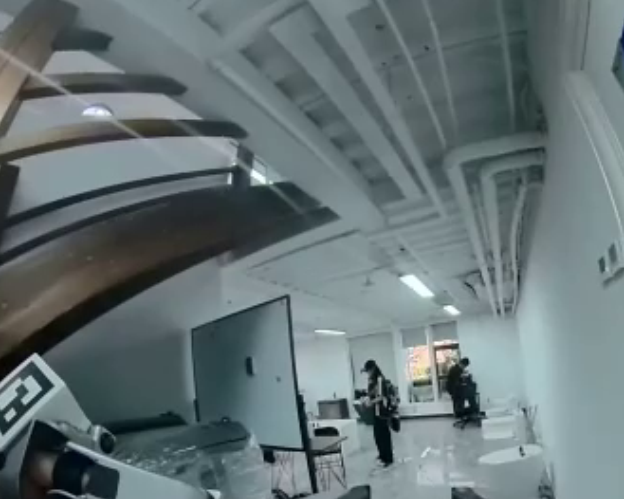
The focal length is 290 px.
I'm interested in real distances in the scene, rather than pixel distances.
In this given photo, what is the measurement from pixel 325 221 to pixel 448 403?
348.8cm

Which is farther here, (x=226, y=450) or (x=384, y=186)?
(x=384, y=186)

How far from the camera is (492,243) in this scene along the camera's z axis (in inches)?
88.73

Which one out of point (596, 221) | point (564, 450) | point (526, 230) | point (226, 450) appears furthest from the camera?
point (526, 230)

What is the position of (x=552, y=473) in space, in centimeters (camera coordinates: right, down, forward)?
(226.6, 206.2, 154.1)

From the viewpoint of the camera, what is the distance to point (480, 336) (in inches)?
149.77

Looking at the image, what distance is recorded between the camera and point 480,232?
2096 mm

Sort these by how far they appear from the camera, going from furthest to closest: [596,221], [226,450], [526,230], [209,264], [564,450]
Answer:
[209,264] > [526,230] > [564,450] > [226,450] > [596,221]

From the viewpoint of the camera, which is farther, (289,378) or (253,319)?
(253,319)

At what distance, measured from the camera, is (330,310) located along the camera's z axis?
4153mm

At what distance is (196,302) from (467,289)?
3.206m

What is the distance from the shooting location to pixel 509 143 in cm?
123.8

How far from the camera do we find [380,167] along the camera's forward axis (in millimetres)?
2100

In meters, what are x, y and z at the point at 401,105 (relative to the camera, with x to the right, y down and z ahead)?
(0.431, -0.806, 1.557)

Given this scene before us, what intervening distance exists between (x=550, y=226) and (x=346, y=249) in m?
1.809

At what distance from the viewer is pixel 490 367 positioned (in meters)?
3.570

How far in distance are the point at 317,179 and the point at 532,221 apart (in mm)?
1654

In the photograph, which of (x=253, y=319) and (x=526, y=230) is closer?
(x=253, y=319)

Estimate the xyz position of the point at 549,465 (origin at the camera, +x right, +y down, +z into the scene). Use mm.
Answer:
(2275, 2028, 1629)

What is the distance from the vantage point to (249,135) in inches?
59.21

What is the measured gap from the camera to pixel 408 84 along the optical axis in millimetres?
1434

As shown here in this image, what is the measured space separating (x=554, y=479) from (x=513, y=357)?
7.223 ft

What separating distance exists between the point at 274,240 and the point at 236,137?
47.53 inches
